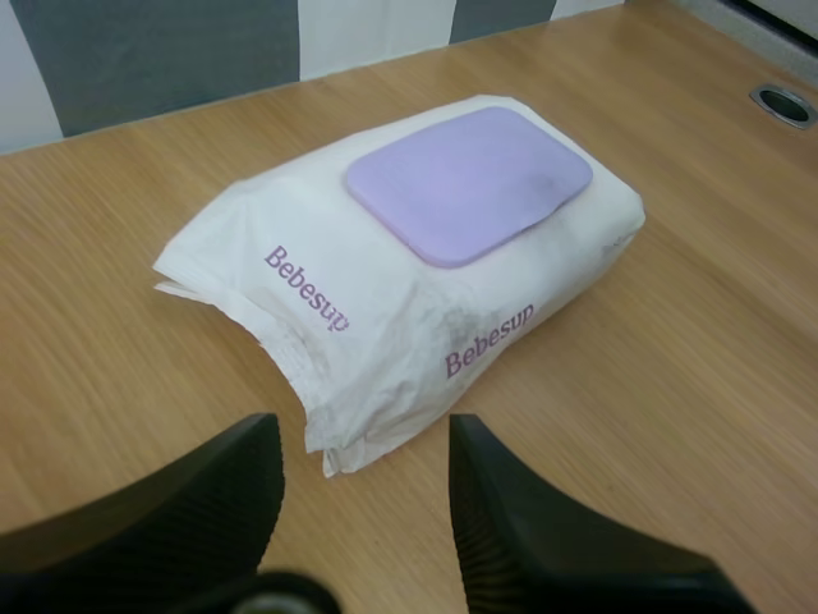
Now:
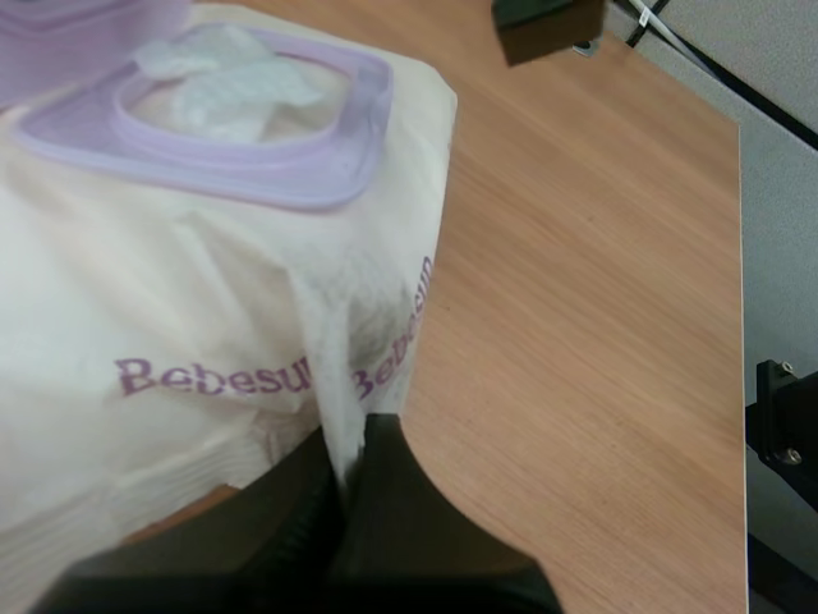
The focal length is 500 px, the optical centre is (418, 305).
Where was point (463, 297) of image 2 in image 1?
[633, 329]
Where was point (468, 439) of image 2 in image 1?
[621, 436]
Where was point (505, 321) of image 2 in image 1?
[669, 355]
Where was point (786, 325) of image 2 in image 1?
out of view
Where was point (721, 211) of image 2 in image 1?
out of view
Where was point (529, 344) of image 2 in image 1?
[688, 378]
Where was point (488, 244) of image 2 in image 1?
[663, 292]
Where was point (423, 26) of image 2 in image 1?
[631, 103]
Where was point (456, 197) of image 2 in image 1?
[640, 249]
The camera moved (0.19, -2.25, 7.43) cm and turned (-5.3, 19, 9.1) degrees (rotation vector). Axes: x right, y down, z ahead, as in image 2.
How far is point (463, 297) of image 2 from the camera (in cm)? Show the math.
Match in image 1: (633, 329)
Lens distortion: small
Corrected for the turn = (633, 329) rotated by (5.3, -19, -9.1) degrees = (454, 263)
Shift in y = 263 - 297 = -34 px
Pixels from centre = 263 - 305 = -42 px
Depth = (focal length * move down - pixels from centre * move ahead) / shift = (500 * (-2.25) - (-42) * 7.43) / (-34) = (-1125 - (-312.06)) / (-34) = -812.94 / (-34) = 23.9 cm
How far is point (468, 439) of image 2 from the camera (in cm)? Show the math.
Match in image 1: (621, 436)
Lens distortion: small
Corrected for the turn = (621, 436) rotated by (5.3, -19, -9.1) degrees = (456, 361)
Shift in y = 361 - 439 = -78 px
Pixels from centre = 361 - 305 = 56 px
Depth = (focal length * move down - pixels from centre * move ahead) / shift = (500 * (-2.25) - 56 * 7.43) / (-78) = (-1125 - 416.08) / (-78) = -1541.08 / (-78) = 19.8 cm
